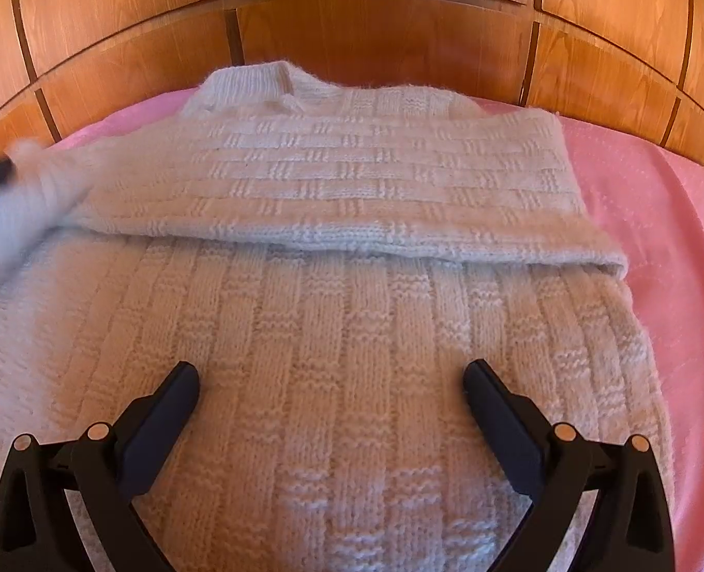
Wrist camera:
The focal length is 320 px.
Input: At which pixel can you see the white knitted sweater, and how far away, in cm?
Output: (x=330, y=304), 13 cm
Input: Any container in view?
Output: No.
